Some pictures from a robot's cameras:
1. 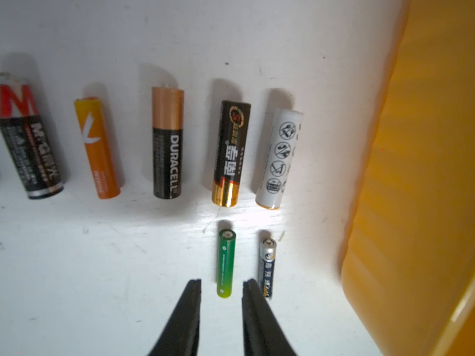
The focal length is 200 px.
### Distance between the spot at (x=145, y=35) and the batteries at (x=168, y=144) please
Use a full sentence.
Taking depth into account, the spot at (x=145, y=35) and the batteries at (x=168, y=144) are 4.4 cm apart.

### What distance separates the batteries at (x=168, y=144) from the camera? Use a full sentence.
The batteries at (x=168, y=144) sits 8.6 cm from the camera.

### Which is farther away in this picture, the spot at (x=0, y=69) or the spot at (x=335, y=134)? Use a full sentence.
In this photo, of the spot at (x=0, y=69) and the spot at (x=335, y=134), the more distant one is the spot at (x=335, y=134).

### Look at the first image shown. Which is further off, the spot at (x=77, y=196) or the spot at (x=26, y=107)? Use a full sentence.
Of the pair the spot at (x=77, y=196) and the spot at (x=26, y=107), the one farther out is the spot at (x=77, y=196).

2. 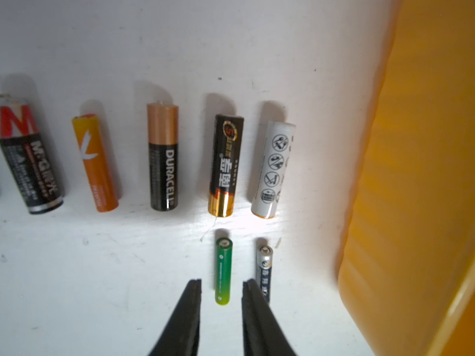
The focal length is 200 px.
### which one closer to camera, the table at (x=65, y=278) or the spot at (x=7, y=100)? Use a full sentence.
The table at (x=65, y=278) and the spot at (x=7, y=100) differ in depth, and the closer of them is the spot at (x=7, y=100).

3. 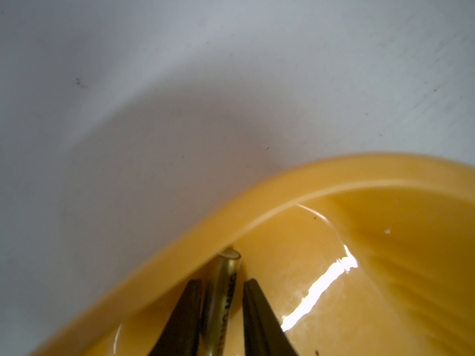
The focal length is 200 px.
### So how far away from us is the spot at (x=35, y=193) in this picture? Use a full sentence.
The depth of the spot at (x=35, y=193) is 9.4 cm.

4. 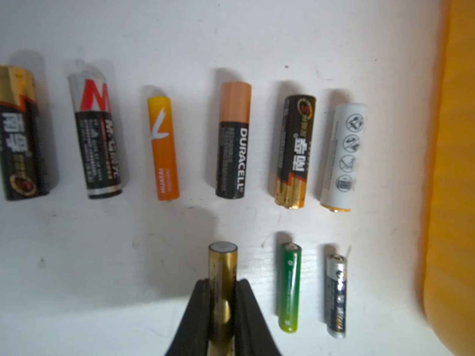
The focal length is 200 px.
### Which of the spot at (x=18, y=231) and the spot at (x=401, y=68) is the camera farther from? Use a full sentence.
As for the spot at (x=18, y=231) and the spot at (x=401, y=68), the farther away is the spot at (x=401, y=68).

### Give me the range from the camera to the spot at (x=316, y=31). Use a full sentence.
The spot at (x=316, y=31) appears at a camera distance of 9.9 cm.

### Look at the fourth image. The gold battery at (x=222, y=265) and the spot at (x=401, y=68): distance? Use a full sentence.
The actual distance between the gold battery at (x=222, y=265) and the spot at (x=401, y=68) is close to 13.0 cm.

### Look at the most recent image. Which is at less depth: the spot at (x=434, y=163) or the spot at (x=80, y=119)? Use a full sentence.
Looking at the spot at (x=434, y=163) and the spot at (x=80, y=119), the camera sits closer to the spot at (x=80, y=119).

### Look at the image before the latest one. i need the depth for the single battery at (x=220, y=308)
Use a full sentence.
Relative to the camera, the single battery at (x=220, y=308) sits at a depth of 9.0 cm.

